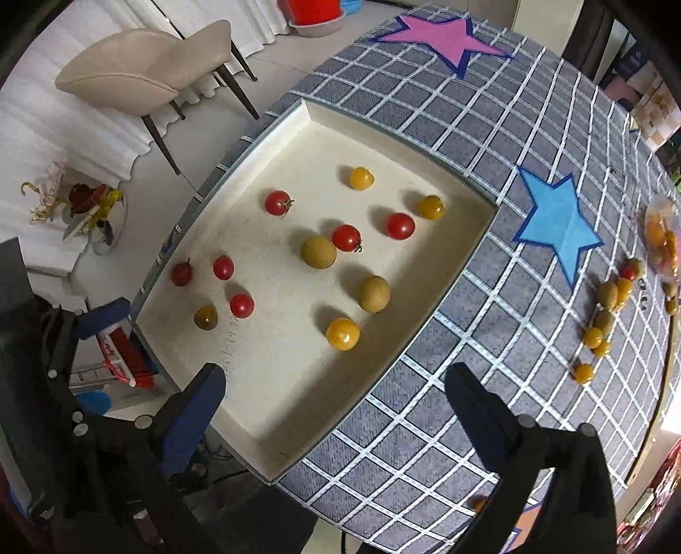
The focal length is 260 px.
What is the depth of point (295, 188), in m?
0.23
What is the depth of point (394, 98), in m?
0.22
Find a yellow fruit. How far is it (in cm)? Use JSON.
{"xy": [343, 333], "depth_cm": 18.3}
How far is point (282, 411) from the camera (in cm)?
20.4
